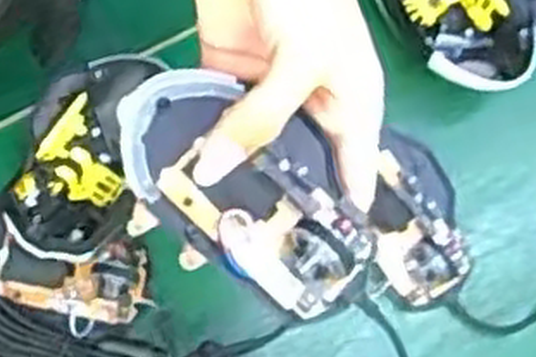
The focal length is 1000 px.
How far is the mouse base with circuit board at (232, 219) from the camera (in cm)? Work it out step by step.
Edge pixels: (123, 98), (368, 266)
Actual span ≈ 11.7 cm
Span in the image = sqrt((368 - 123)^2 + (266 - 98)^2) = 297 px
Depth = focal length * actual span / span in the image = 1000 * 11.7 / 297 = 39.4 cm
